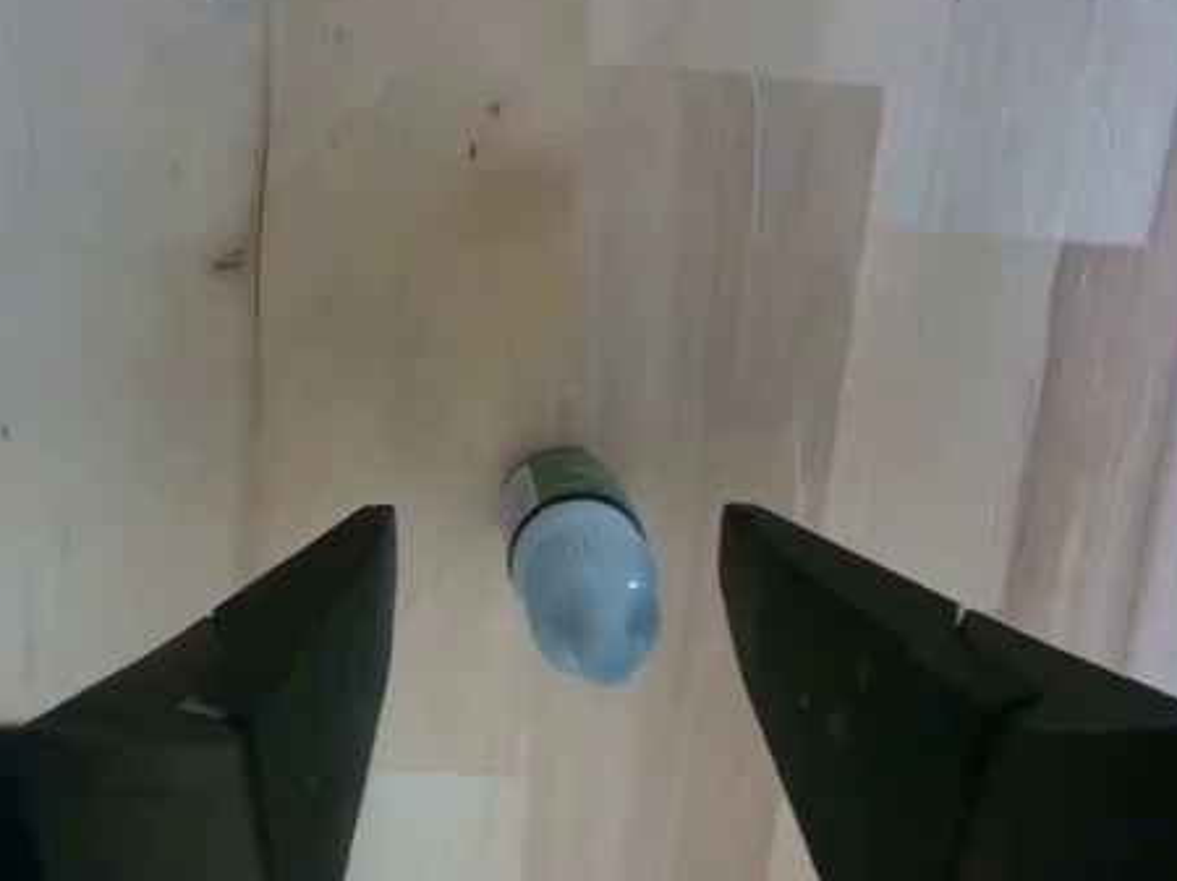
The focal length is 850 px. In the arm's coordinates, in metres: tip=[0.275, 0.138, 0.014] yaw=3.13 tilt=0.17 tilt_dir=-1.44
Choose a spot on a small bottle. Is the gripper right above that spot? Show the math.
Small bottle: at (584, 563)
Where the gripper would land: (577, 549)
Offset right in the image ≈ 0.000 m
Offset up in the image ≈ 0.003 m
Image right, in the arm's axes = (cos(yaw), sin(yaw)) = (cos(3.13), sin(3.13)) = (-1.000, 0.012)
Image up, in the arm's axes = (-sin(yaw), cos(yaw)) = (-0.012, -1.000)
Move = offset right × image right + offset up × image up = 0.000 × (-1.000, 0.012) + 0.003 × (-0.012, -1.000) = (0.000, -0.003) m
Goal = tip + move = (0.275, 0.138) + (0.000, -0.003) = (0.275, 0.135) m
Distance to move = √(0.000² + (-0.003)²) = 0.003 m
Lined up (within 0.02 m)? 0.003 < 0.02, so yes
